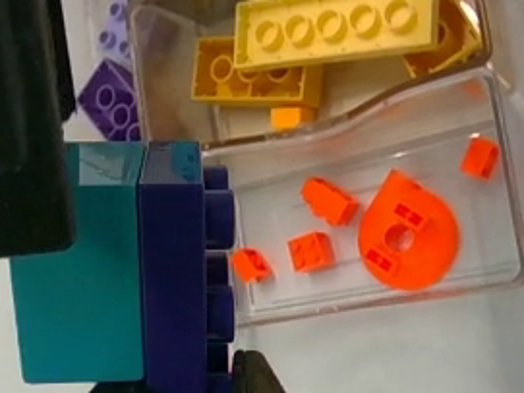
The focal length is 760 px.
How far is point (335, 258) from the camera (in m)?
0.369
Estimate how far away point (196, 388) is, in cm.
12.0
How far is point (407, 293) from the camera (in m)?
0.350
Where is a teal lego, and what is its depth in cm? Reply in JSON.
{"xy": [74, 295], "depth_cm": 11.5}
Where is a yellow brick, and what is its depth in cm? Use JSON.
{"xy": [383, 14], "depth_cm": 31.8}
